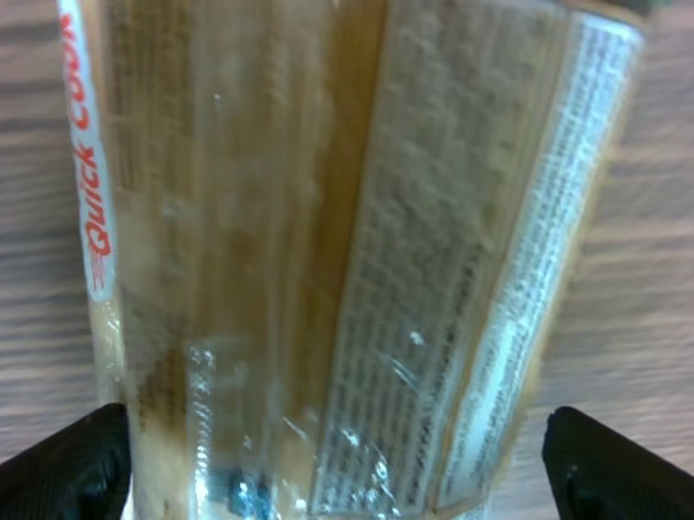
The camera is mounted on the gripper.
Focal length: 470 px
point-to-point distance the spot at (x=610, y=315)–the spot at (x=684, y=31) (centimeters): 5.6
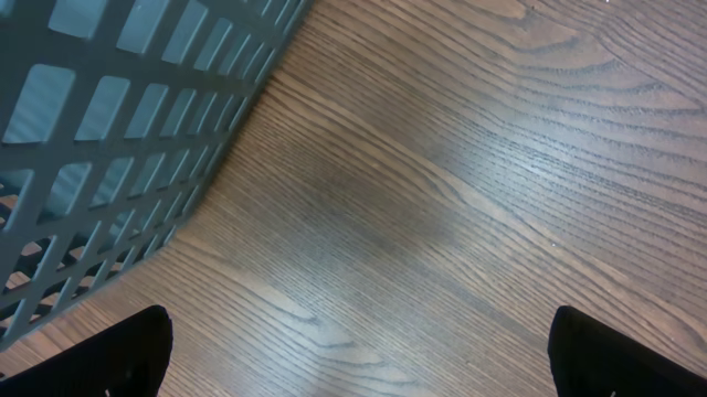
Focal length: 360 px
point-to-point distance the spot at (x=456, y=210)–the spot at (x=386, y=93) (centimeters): 10.3
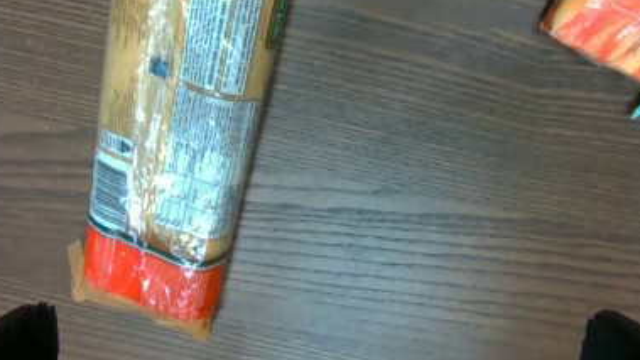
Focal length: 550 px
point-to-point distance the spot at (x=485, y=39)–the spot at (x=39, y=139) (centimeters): 25.7
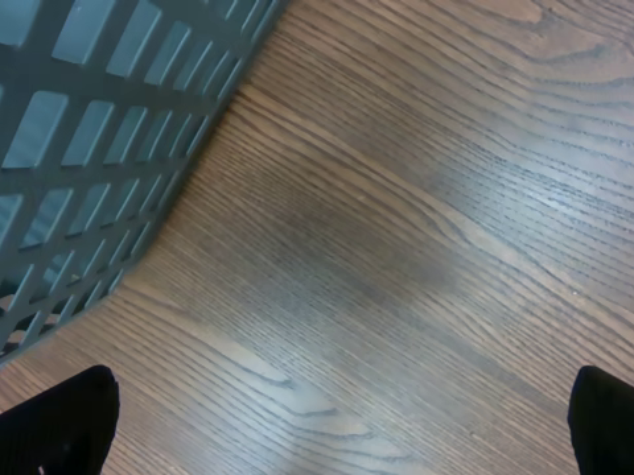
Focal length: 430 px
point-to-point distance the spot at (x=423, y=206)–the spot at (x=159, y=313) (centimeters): 20.6
